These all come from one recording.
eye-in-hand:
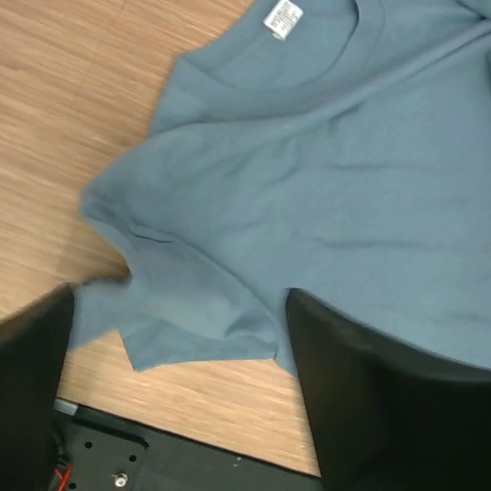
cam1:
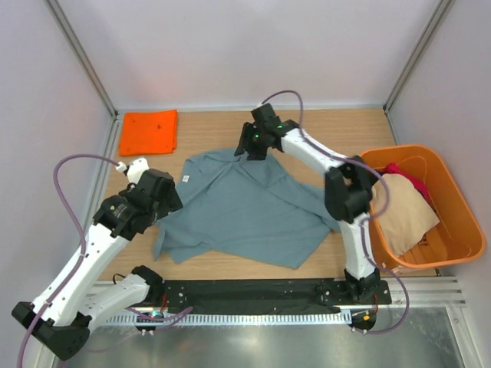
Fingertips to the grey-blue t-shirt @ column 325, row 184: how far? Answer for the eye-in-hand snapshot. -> 23.9 cm
